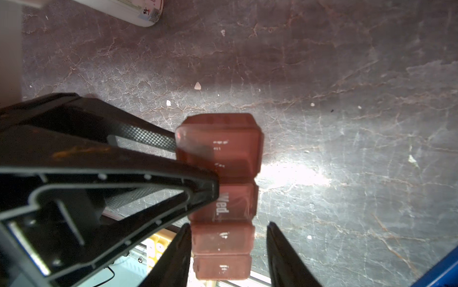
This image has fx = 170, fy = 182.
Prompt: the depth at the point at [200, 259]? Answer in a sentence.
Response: The camera is 9.8 centimeters from the point at [200, 259].

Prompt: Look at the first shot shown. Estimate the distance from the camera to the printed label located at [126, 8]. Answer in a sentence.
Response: It's about 15.3 centimeters away.

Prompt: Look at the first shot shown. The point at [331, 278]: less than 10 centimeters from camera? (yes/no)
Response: No

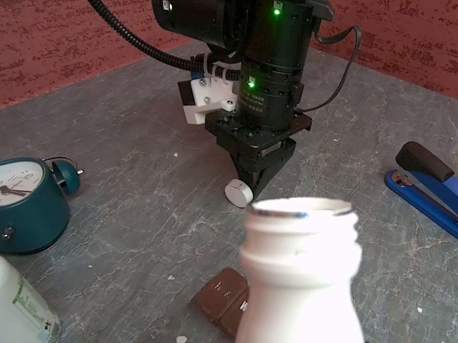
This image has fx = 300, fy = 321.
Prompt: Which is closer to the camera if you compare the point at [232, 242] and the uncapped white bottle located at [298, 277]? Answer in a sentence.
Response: Pretty sure it's the uncapped white bottle located at [298, 277].

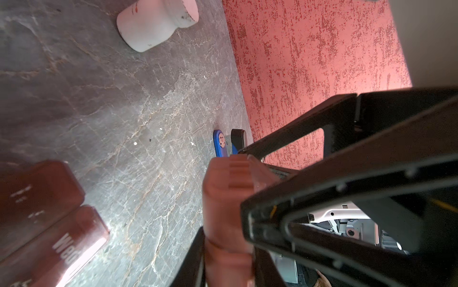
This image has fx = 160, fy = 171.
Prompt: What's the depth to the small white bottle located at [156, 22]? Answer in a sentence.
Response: It's 14.4 centimeters away.

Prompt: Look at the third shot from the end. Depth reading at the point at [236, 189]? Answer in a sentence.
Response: Its depth is about 8.8 centimeters.

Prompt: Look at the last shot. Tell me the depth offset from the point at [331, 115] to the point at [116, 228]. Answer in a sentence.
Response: The point at [116, 228] is 3.4 centimeters farther back.

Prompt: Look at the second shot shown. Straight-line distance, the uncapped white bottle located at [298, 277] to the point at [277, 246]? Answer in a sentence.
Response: My estimate is 0.7 centimeters.

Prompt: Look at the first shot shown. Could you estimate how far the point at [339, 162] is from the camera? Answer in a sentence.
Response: I'd say 17.0 centimeters.

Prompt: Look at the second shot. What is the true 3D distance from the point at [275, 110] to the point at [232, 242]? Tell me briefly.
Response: About 13.9 centimeters apart.

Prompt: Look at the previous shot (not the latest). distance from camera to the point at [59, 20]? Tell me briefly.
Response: Around 58.6 centimeters.

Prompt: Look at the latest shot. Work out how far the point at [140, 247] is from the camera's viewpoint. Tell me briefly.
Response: Roughly 14.5 centimeters.

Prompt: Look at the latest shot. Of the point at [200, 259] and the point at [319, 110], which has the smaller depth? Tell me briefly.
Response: the point at [200, 259]

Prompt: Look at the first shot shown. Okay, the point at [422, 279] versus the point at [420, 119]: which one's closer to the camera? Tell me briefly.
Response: Going with the point at [420, 119].

